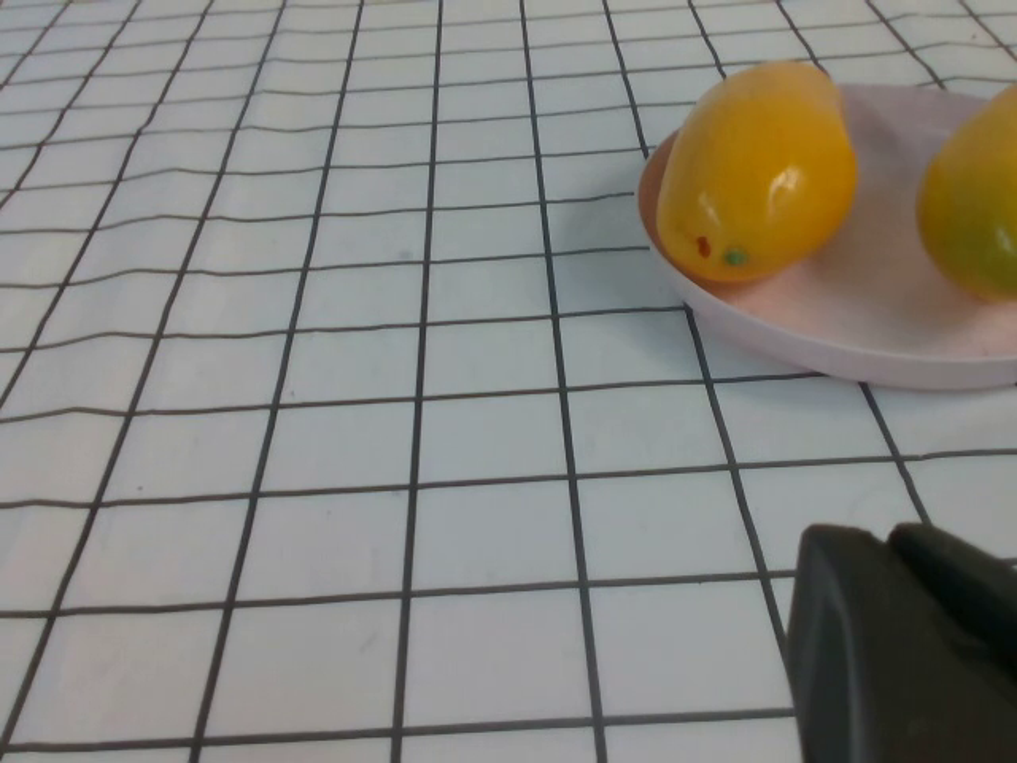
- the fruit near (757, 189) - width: 6.4cm
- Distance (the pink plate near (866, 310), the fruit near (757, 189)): 6.6cm
